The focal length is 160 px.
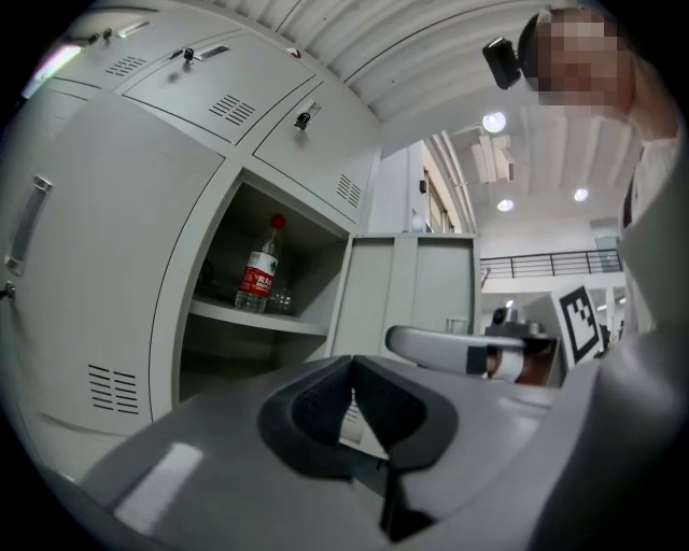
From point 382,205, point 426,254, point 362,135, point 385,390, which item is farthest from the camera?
point 382,205

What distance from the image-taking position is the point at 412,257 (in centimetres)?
27.7

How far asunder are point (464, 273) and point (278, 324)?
1.117 feet

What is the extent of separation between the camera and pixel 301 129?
24.3cm

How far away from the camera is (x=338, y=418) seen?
8.3 cm

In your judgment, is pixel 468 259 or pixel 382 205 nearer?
pixel 468 259

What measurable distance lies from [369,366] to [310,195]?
0.291 m

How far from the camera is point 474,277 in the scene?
8.92 inches

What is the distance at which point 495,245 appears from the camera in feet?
15.956

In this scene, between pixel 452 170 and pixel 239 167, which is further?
pixel 452 170

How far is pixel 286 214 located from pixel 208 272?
0.342 m

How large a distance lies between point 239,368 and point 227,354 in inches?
3.41

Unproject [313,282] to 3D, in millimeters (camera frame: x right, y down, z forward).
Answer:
(-99, 21, 485)

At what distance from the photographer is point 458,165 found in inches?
137.01

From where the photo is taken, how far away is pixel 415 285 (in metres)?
0.265

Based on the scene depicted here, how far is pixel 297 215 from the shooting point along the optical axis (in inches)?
14.09

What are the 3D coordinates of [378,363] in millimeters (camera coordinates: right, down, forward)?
(19, 53, 90)

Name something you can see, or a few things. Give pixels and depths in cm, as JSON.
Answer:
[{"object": "bottle", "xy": [258, 279], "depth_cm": 30.7}]
